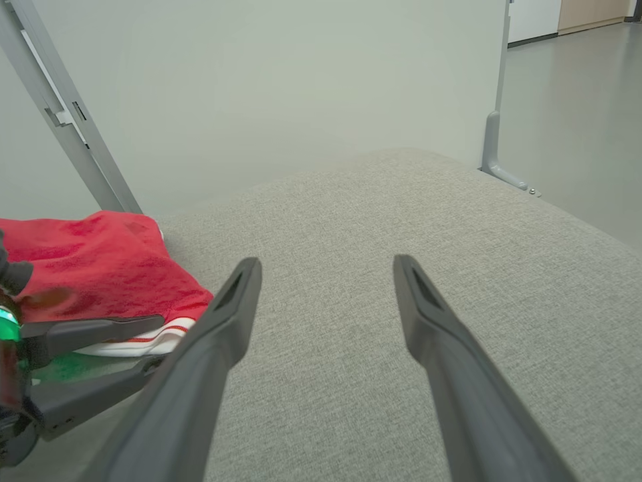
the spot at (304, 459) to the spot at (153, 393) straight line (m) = 0.143
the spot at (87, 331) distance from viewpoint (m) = 0.209
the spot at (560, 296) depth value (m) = 0.231
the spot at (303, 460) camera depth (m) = 0.172
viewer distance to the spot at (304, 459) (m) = 0.172
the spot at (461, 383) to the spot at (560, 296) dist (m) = 0.215
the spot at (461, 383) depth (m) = 0.067
